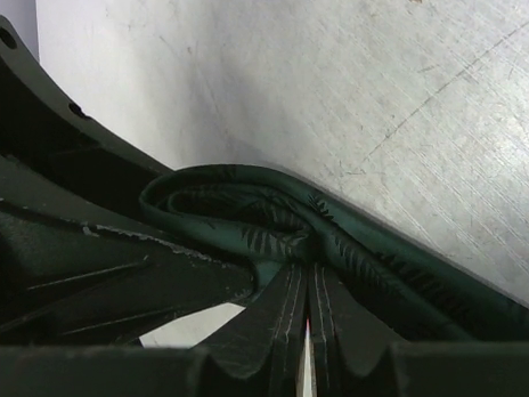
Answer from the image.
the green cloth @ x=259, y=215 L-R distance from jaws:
left by 1.5 cm
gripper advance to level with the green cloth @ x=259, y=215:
2.3 cm
